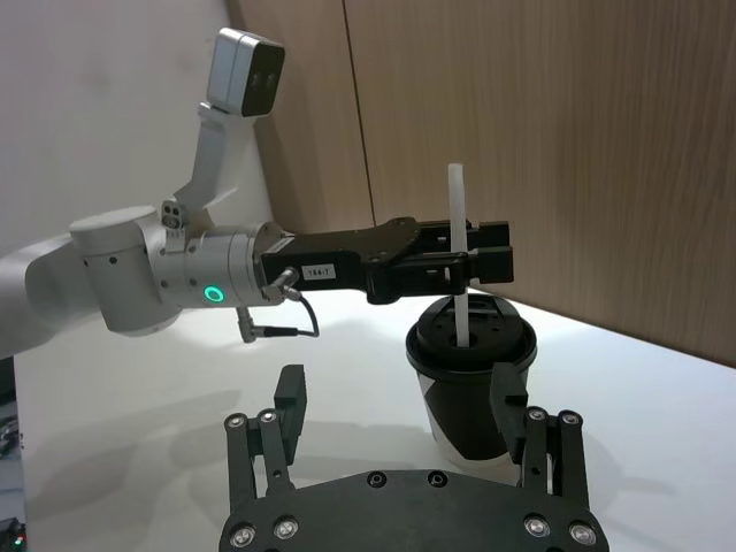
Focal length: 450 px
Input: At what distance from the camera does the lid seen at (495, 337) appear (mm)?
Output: 273 mm
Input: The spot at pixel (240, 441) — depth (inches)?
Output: 5.5 in
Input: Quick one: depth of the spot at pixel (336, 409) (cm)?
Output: 41.7 cm
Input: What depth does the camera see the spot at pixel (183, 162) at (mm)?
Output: 858 mm
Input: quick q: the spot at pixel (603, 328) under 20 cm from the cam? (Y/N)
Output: N
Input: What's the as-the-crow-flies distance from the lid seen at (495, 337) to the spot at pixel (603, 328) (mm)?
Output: 268 mm
